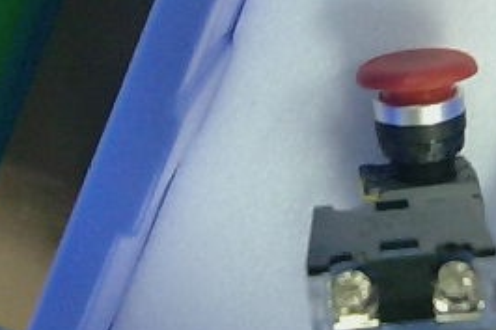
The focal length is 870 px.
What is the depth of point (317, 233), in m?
0.152
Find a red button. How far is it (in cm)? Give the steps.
Position in the image: (422, 77)
Opposite edges: (357, 77), (468, 77)
Size in pixels = 468 - 357 = 111 px
Physical size ≈ 3.5 cm
Distance = focal length · physical size / size in pixels = 870 · 3.5 / 111 = 27.4 cm
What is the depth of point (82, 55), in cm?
32.1
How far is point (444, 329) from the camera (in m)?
0.137
